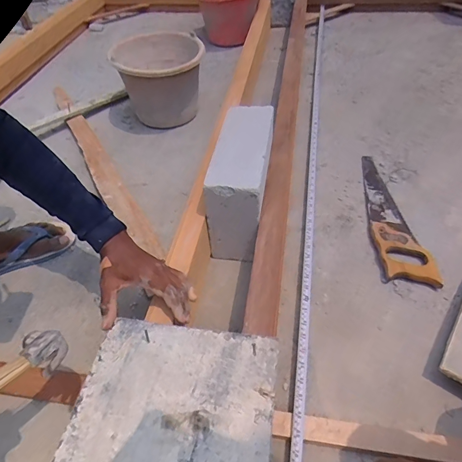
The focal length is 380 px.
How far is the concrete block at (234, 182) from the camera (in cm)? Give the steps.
Edges: (247, 106), (222, 259)
Real span ≈ 32.8 cm
Span in pixels = √((247 − 222)² + (259 − 106)²) = 155 px
Distance = focal length × real span ÷ span in pixels = 380 × 32.8 ÷ 155 = 80.4 cm
